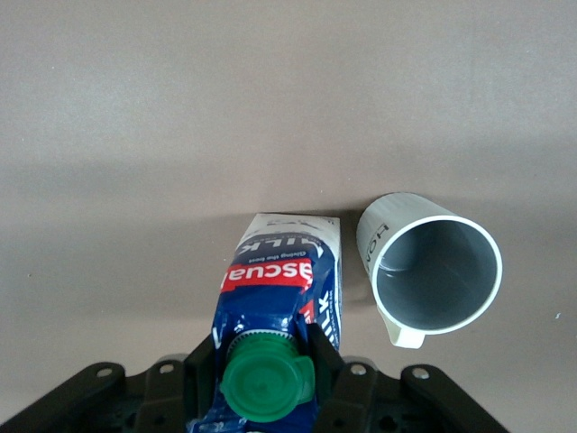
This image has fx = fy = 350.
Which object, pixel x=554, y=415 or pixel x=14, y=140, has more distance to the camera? pixel x=554, y=415
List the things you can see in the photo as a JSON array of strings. ["blue and white carton with a green cap", "white mug", "black gripper fingers", "plain greyish-beige surface"]
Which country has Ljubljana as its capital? Slovenia
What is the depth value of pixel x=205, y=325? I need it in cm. 34.8
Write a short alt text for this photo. Gripper at a carton beside a mug
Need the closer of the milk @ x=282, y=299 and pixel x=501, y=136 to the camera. milk @ x=282, y=299
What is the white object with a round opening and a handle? A mug
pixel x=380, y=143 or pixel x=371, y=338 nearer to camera pixel x=380, y=143
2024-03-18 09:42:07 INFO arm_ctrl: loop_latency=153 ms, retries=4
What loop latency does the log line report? The log line reports a loop latency of 153 ms.
